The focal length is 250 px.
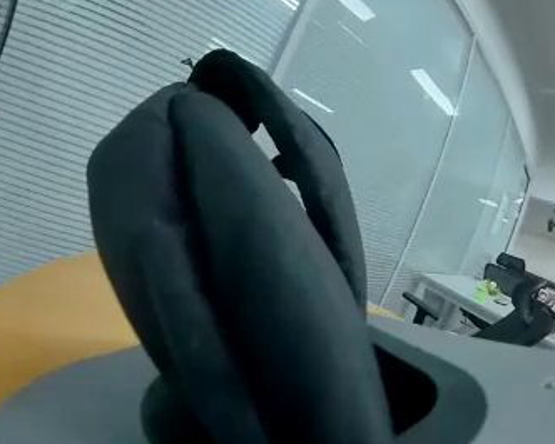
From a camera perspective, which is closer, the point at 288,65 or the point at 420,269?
the point at 288,65

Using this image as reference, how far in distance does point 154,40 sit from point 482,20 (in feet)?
6.754

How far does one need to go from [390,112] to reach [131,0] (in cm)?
103.9

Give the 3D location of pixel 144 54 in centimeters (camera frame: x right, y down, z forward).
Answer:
(-36.1, -43.1, 54.5)

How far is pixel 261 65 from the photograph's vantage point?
69.1 cm

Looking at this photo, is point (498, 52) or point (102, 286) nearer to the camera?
point (102, 286)

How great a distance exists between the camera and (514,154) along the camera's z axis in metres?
2.001

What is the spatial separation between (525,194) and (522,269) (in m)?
1.463

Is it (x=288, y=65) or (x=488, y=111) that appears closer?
(x=288, y=65)

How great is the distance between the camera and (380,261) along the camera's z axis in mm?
1300

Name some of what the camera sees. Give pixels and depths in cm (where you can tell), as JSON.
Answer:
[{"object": "desk", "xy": [445, 292], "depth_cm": 138.2}, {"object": "padded black shoulder strap", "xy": [248, 319]}]

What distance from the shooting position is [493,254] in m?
2.552

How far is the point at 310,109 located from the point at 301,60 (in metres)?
0.169

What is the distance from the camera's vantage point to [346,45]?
2.571 ft

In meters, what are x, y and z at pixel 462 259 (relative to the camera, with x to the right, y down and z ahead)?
(1.666, 0.381, 1.962)

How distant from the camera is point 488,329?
92.9cm

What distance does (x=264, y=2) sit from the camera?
2.014 feet

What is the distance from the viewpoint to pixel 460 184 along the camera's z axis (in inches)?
59.56
